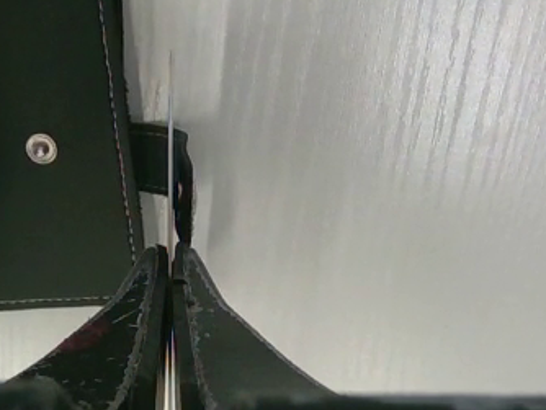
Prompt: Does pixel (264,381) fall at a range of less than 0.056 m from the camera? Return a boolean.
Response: false

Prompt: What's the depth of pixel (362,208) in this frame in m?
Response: around 0.196 m

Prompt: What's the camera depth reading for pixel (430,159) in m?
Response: around 0.190 m

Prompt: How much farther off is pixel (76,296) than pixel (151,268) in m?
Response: around 0.071 m

